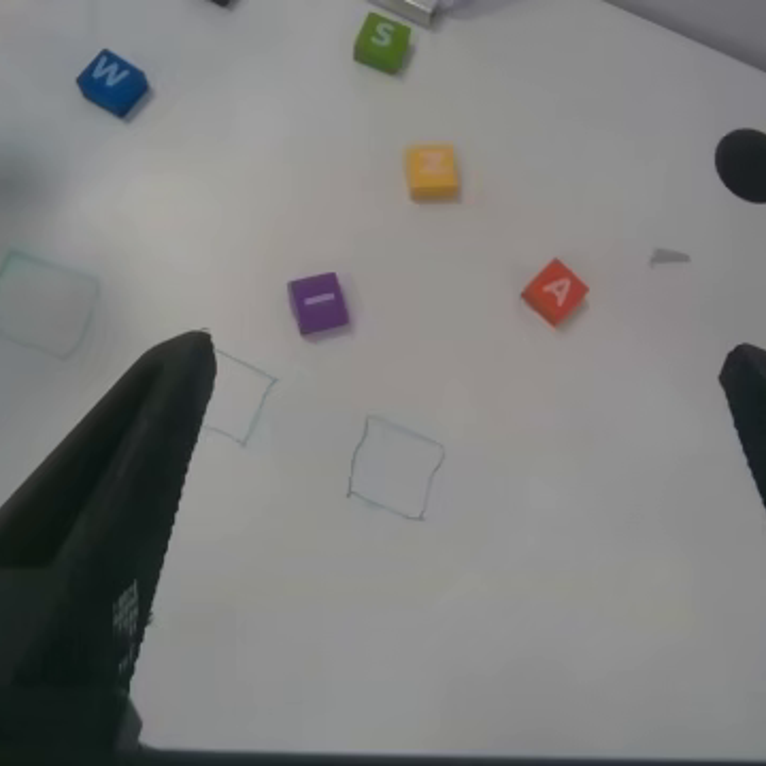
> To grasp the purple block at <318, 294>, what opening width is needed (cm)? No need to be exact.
Somewhere near 3 cm.
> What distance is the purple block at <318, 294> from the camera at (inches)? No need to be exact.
16 in from the camera.
